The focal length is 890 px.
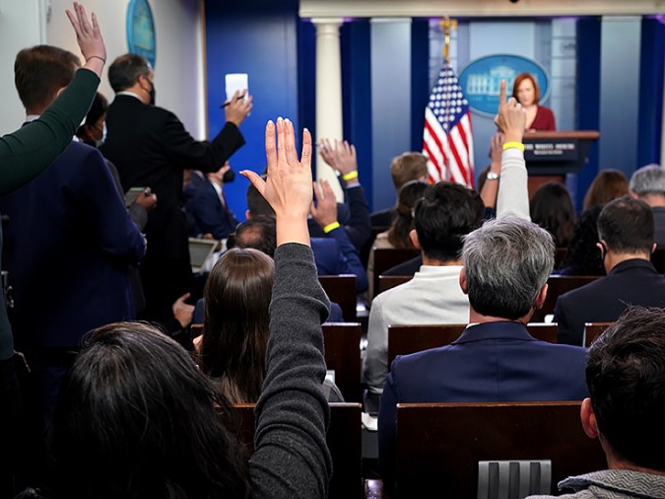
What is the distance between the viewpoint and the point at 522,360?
1987 mm

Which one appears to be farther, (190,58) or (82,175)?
(190,58)

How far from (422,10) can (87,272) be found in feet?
22.5

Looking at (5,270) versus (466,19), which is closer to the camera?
(5,270)

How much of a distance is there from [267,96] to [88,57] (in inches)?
292

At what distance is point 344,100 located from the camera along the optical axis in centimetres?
978

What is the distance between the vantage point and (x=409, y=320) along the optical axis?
9.08ft

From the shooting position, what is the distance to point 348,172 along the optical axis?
14.8 feet

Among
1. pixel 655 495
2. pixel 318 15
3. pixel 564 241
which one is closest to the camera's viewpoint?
pixel 655 495

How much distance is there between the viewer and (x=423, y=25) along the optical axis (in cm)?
941

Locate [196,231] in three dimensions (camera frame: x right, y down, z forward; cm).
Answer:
(-101, -14, 656)

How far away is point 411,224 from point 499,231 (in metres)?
2.16

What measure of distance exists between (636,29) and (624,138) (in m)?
1.11

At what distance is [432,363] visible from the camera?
199 centimetres

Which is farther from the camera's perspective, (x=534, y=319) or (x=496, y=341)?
(x=534, y=319)

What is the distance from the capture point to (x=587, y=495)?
3.99 feet

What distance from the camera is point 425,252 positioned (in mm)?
2998

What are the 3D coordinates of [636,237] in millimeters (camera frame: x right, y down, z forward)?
(1005, -41, 2981)

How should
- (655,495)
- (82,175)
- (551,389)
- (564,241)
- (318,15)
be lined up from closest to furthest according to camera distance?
(655,495), (551,389), (82,175), (564,241), (318,15)

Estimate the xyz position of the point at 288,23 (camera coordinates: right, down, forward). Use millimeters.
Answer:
(-482, -2456, 9621)

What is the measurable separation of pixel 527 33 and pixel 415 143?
1685mm

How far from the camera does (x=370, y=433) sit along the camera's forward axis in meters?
2.49

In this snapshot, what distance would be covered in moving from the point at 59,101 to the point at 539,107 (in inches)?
249
